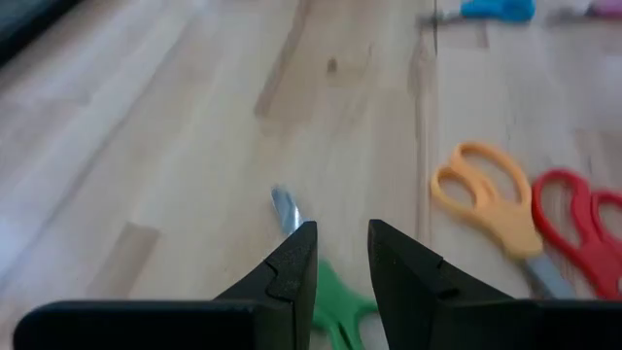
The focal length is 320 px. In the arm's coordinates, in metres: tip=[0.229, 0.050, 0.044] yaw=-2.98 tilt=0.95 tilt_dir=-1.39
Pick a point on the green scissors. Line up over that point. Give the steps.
Green scissors: at (342, 306)
Going straight down, the gripper lands at: (338, 281)
Error right in the picture ≈ 0.001 m
Error up in the picture ≈ -0.012 m
Picture right, in the arm's axes = (cos(yaw), sin(yaw)) = (cos(-2.98), sin(-2.98)) = (-0.987, -0.161)
Picture up, in the arm's axes = (-sin(yaw), cos(yaw)) = (0.161, -0.987)
Move = error right × picture right + error up × picture up = 0.001 × (-0.987, -0.161) + (-0.012) × (0.161, -0.987) = (-0.003, 0.012) m
Target = tip + move = (0.229, 0.050) + (-0.003, 0.012) = (0.226, 0.062) m
Length of the move = √((-0.003)² + 0.012²) = 0.012 m
Lined up before the move (within 0.02 m)? 0.012 < 0.02, so yes
